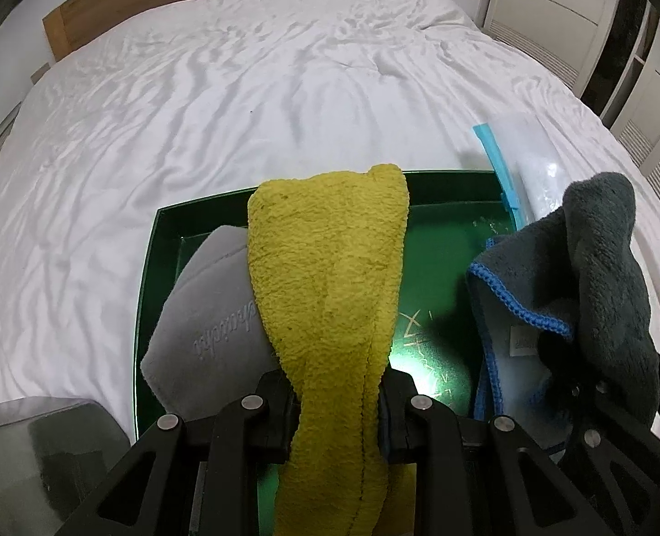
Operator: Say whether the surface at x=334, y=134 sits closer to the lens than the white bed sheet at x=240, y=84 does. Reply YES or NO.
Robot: YES
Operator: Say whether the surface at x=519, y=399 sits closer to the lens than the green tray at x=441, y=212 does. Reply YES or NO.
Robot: YES
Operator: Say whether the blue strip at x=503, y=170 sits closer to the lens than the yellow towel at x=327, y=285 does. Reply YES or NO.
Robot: NO
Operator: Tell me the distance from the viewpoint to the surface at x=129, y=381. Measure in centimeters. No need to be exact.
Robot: Somewhere near 12cm.
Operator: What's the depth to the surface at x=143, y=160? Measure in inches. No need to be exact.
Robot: Somewhere near 8in.
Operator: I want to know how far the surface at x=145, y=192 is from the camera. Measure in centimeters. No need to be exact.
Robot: Roughly 17cm.
